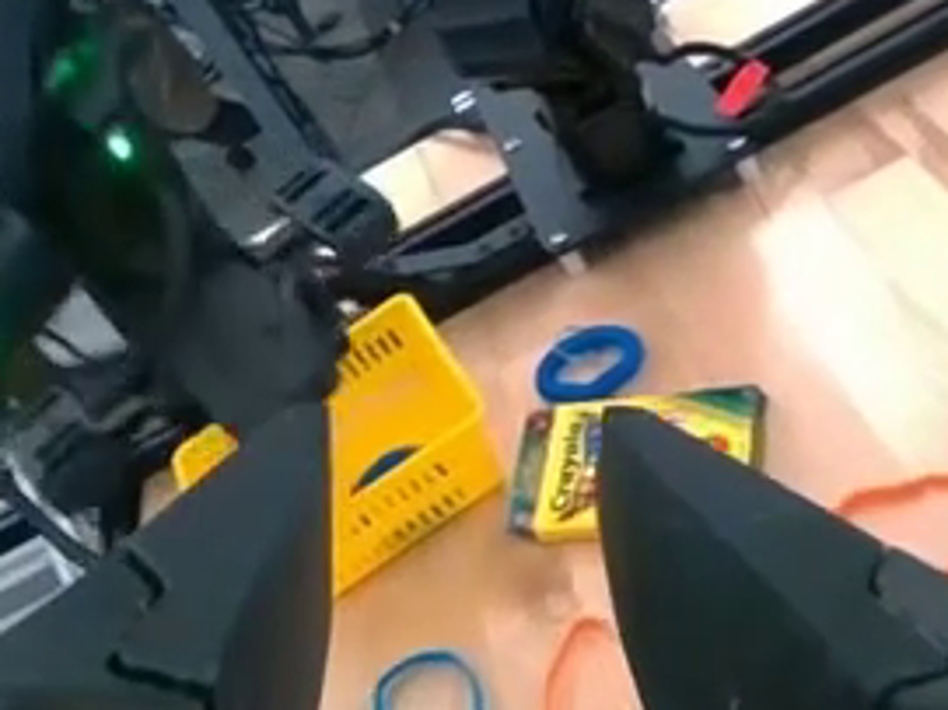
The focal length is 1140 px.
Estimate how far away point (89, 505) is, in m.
0.668
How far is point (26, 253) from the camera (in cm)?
35.6
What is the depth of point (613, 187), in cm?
63.2
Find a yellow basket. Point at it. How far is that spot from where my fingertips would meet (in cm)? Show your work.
Where the fingertips would meet: at (483, 456), depth ≈ 10.9 cm
Yellow basket: at (404, 403), depth ≈ 61.6 cm
Forward = object depth − fingertip depth = 61.6 − 10.9 = 50.7 cm
Right of the fingertips ≈ 0.6 cm
Down from the fingertips ≈ 5.8 cm
Distance = √(forward² + right² + down²) = √(50.7² + 0.6² + 5.8²) = 51.0 cm
